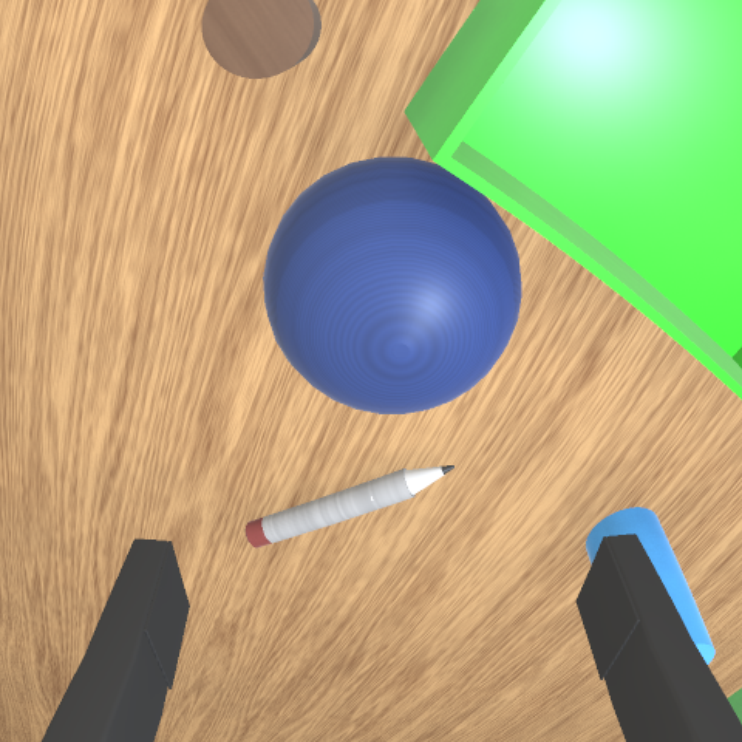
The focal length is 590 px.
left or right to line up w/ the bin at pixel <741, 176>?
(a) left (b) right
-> b
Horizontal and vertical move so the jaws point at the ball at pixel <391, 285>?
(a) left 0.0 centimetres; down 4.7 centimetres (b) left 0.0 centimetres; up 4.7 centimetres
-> b
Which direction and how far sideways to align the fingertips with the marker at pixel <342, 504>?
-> Left 0.9 centimetres.
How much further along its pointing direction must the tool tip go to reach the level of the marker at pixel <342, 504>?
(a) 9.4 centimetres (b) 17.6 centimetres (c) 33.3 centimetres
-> a
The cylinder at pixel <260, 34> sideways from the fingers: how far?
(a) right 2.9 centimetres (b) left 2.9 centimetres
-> b
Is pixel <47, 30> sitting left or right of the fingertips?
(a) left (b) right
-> a
